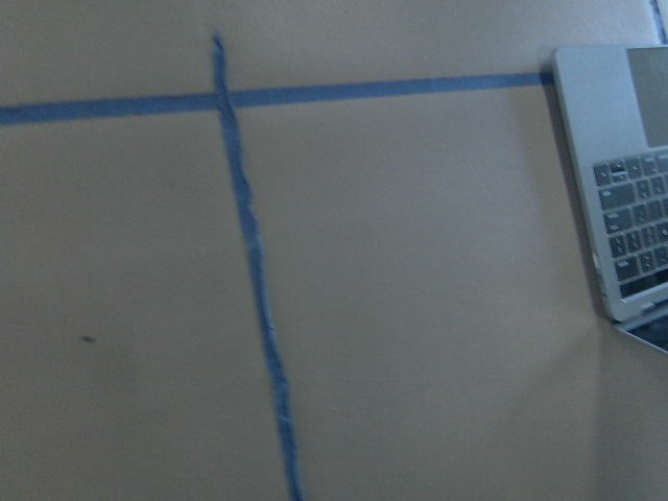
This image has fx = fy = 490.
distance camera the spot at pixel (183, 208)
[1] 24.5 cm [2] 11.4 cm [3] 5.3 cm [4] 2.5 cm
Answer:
1
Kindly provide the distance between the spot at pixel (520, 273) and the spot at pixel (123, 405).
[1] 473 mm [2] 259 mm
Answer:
2
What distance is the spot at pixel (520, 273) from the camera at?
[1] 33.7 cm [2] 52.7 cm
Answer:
1
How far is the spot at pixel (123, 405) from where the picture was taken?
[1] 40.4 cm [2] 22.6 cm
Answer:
2
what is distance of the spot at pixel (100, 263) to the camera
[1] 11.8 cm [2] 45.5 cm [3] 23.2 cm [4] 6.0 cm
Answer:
3
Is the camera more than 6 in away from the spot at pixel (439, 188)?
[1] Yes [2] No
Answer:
1
